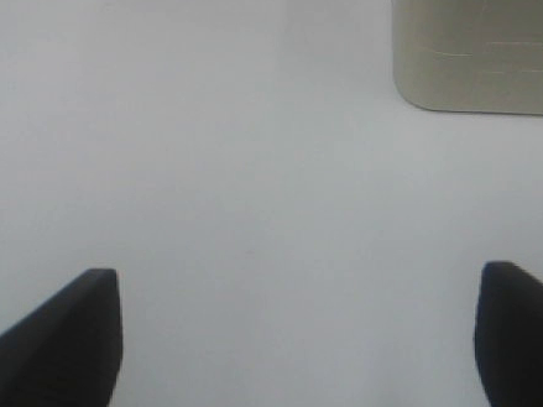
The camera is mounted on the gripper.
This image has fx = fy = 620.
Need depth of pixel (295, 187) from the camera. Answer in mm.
423 mm

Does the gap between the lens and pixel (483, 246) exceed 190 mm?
yes

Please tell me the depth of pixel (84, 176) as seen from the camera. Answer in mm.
440 mm

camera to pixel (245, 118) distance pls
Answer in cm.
45.8 cm

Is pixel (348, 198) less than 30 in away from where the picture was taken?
yes

